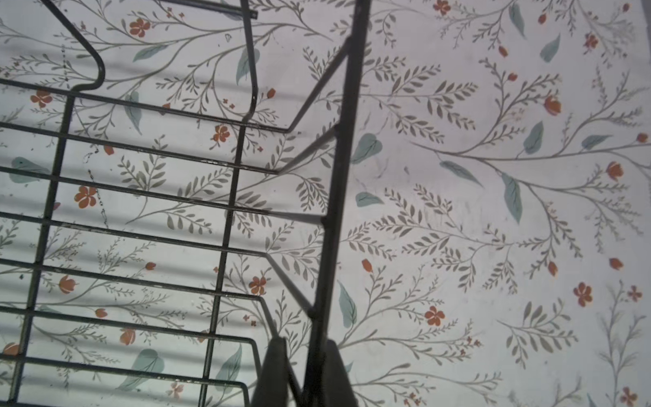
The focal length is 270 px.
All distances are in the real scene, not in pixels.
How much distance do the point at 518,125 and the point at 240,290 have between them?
26.6 cm

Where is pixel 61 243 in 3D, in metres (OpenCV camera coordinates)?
(-0.192, 0.027, 0.184)

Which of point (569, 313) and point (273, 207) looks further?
point (569, 313)

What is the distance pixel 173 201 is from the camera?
19.9cm

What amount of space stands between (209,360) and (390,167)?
0.635 ft

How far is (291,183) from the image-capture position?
214 mm

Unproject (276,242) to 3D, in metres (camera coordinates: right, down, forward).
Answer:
(-0.039, 0.028, 0.208)

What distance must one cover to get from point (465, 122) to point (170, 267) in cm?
26.2

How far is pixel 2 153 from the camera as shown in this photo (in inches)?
7.21

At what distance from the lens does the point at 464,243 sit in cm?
23.0

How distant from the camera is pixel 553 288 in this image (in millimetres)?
238

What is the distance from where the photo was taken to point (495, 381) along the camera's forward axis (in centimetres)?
22.3

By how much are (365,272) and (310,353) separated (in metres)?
0.140

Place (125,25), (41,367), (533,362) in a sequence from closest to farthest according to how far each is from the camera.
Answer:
(41,367) → (125,25) → (533,362)

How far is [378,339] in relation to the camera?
21.2 centimetres

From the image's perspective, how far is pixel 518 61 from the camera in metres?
0.256

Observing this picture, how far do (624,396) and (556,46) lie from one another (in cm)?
27.9

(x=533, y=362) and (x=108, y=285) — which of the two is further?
(x=533, y=362)

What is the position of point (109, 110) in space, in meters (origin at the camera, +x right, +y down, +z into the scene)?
(-0.169, -0.068, 0.198)

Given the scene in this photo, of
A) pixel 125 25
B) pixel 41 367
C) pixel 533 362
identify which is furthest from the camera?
pixel 533 362

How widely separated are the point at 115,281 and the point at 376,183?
0.208 metres

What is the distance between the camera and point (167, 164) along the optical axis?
0.201 meters

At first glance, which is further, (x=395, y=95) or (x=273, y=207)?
(x=395, y=95)
